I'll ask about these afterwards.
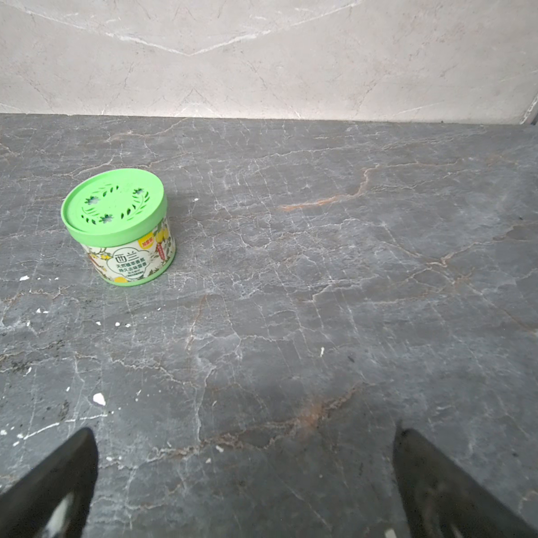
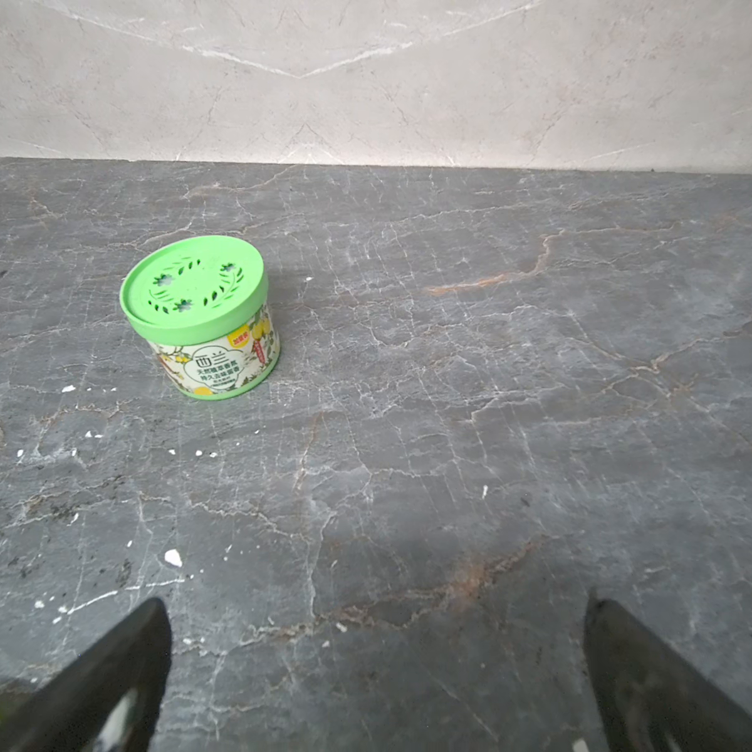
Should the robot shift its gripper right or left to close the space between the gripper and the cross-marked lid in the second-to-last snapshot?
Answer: Left.
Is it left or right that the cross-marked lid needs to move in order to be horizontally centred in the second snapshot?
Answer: Right.
